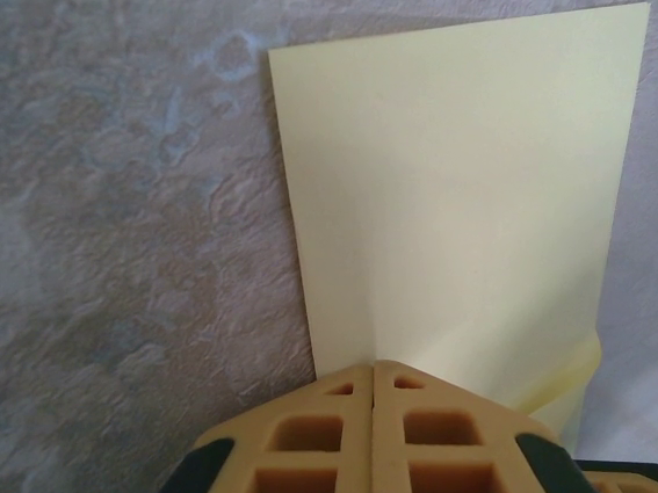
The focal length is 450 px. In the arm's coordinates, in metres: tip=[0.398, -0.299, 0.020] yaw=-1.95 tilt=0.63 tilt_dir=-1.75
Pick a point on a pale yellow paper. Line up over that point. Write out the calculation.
Pale yellow paper: pixel (455, 153)
Where the gripper would land: (368, 380)
Gap right in the image ≈ 0.018 m
Gap up in the image ≈ 0.046 m
Image right, in the arm's axes = (cos(yaw), sin(yaw)) = (cos(-1.95), sin(-1.95)) = (-0.370, -0.929)
Image up, in the arm's axes = (-sin(yaw), cos(yaw)) = (0.929, -0.370)
Move = gap right × image right + gap up × image up = 0.018 × (-0.370, -0.929) + 0.046 × (0.929, -0.370) = (0.036, -0.034) m
Target = tip + move = (0.398, -0.299) + (0.036, -0.034) = (0.434, -0.333) m
Distance to move = √(0.036² + (-0.034)²) = 0.050 m
Lined up before the move (within 0.02 m)? 0.050 ≥ 0.02, so no
